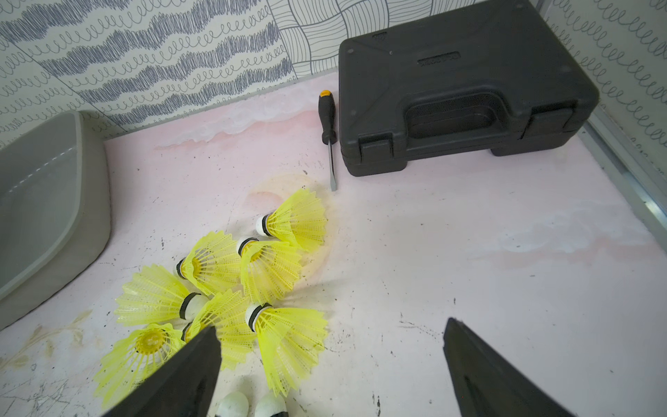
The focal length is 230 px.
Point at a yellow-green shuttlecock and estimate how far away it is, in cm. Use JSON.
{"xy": [297, 222], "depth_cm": 23.3}
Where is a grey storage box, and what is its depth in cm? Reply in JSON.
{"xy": [54, 177], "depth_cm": 46.6}
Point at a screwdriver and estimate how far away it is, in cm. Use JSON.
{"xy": [325, 106], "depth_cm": 33.6}
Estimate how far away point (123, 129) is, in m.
0.519
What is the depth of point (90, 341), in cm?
28.2
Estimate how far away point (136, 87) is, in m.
0.442
